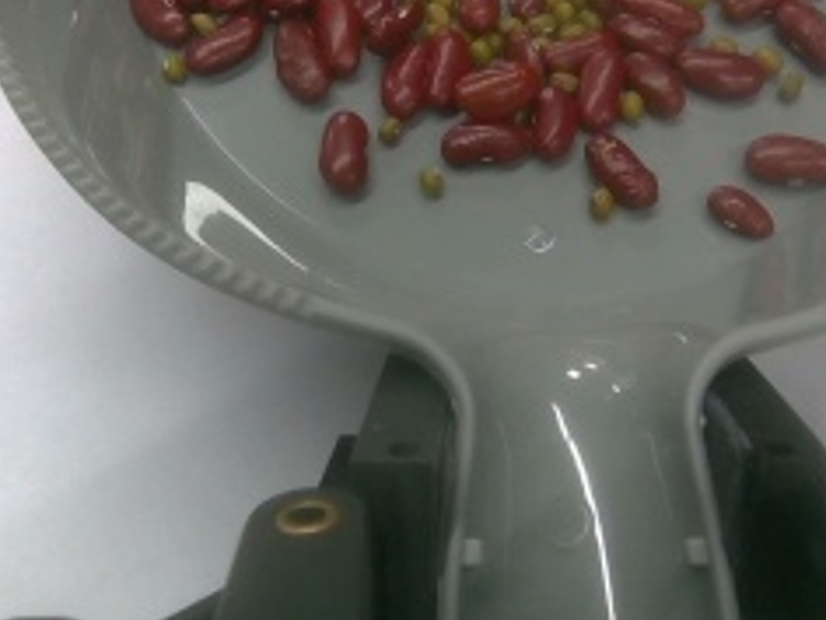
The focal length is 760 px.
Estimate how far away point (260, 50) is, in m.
0.13
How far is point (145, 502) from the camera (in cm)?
12.9
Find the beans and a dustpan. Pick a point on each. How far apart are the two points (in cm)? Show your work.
Beans: at (516, 85), depth ≈ 12.4 cm
Dustpan: at (533, 285), depth ≈ 11.3 cm
Difference in the image plane ≈ 3.4 cm
Depth difference = 12.4 - 11.3 = 1.1 cm
Distance = sqrt(difference in the image plane^2 + depth difference^2) = sqrt(3.4^2 + 1.1^2) = 3.6 cm
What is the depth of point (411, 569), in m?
0.07
